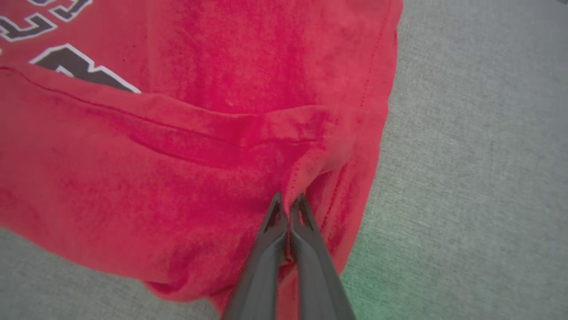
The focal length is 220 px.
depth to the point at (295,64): 0.121 meters
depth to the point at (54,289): 0.106 meters
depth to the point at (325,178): 0.105 meters
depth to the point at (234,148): 0.109 meters
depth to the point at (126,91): 0.113 meters
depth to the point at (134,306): 0.104 meters
